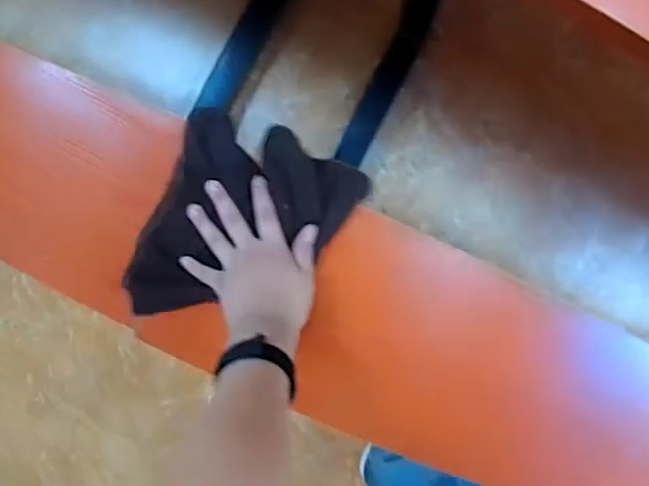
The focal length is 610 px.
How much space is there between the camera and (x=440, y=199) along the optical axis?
3.229 feet

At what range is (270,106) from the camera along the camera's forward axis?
0.991 m

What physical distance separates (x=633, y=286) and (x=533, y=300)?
48.0cm

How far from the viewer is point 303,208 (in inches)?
24.17

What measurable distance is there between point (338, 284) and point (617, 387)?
33.3cm

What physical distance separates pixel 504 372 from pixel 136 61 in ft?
2.441

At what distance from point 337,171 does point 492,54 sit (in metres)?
0.481

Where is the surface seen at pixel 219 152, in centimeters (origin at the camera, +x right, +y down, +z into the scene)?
(-11.1, -9.4, 62.4)

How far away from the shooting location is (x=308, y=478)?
1.052m

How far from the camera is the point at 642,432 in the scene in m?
0.607

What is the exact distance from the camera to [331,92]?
3.257 feet

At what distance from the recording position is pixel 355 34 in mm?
941

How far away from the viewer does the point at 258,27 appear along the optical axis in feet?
3.100

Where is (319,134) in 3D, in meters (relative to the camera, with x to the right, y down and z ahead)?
(-0.011, -0.177, 0.982)

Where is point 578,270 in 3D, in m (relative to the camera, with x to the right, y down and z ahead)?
(0.433, 0.045, 0.977)

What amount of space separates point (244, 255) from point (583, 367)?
0.379m

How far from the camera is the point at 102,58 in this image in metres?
0.943
